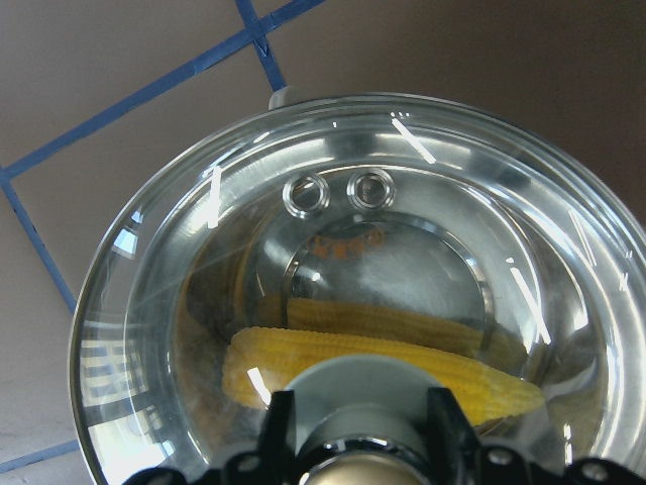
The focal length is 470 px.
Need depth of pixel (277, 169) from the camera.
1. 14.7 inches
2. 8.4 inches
2
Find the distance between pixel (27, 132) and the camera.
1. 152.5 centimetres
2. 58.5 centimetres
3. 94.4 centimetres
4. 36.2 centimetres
4
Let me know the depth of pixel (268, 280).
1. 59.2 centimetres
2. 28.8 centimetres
2
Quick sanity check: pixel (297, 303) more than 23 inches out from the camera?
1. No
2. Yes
1
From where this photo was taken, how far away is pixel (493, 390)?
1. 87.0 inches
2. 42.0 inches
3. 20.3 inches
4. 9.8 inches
4
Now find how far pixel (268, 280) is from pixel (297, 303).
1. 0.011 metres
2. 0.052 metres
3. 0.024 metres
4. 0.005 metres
3
